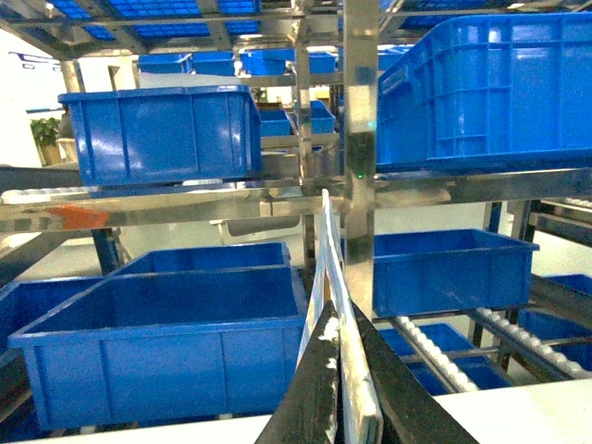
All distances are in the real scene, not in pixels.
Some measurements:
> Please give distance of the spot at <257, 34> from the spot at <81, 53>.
48.3 centimetres.
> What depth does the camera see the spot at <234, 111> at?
70.6 centimetres.
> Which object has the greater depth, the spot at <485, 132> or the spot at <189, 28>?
The spot at <189, 28>.
